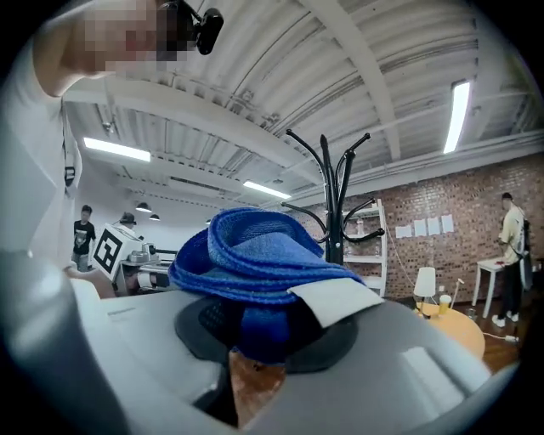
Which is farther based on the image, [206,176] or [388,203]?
[206,176]

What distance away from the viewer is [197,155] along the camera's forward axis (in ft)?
7.18

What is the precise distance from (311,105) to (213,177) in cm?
259.3

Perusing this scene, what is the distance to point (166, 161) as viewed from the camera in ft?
7.30

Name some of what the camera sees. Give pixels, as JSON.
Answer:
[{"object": "wall sheets", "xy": [422, 228]}, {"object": "tag", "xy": [336, 299]}, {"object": "cloth", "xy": [246, 251]}]

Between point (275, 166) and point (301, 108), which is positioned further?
point (275, 166)

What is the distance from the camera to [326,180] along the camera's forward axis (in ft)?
1.25

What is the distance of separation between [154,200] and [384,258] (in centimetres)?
775.1

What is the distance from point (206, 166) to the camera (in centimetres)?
259.1

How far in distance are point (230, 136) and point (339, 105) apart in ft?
4.56

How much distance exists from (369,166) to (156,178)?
5.54 m

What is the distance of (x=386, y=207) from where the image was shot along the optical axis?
6.402 ft

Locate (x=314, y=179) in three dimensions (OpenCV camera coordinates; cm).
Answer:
(89.8, -70.2, 248.5)

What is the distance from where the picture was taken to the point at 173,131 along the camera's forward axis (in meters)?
1.52

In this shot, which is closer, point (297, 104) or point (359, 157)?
point (297, 104)

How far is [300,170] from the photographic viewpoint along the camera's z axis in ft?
7.14

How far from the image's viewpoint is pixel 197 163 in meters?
2.48

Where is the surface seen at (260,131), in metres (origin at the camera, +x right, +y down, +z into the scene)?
(-0.140, -1.157, 1.609)
